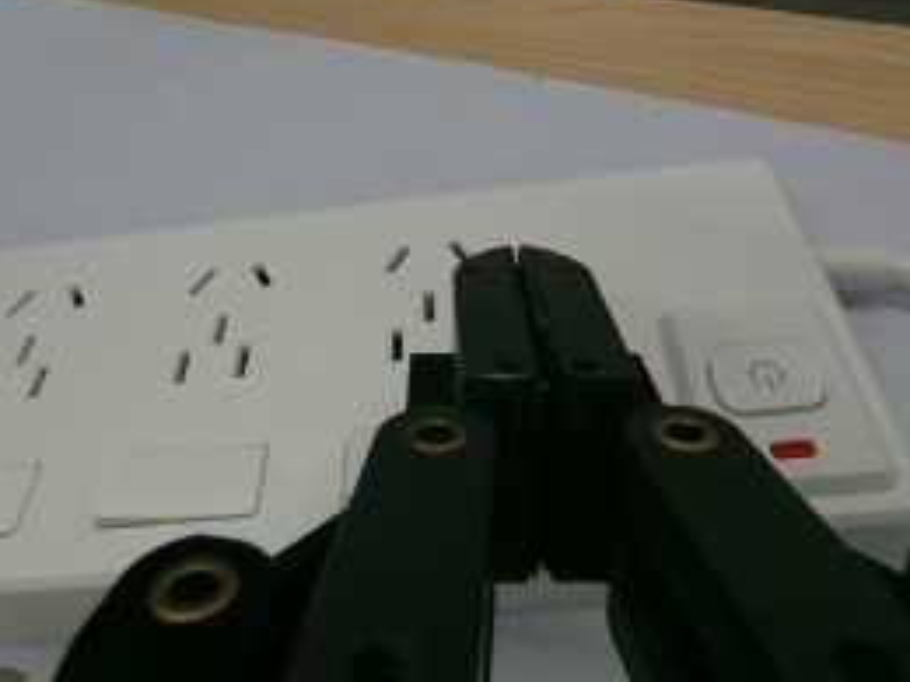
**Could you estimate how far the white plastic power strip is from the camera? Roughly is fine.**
Depth: 150 millimeters.

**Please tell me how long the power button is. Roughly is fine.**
Somewhere around 18 millimeters.

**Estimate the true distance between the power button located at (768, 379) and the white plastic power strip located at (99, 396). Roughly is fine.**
125 millimeters or so.

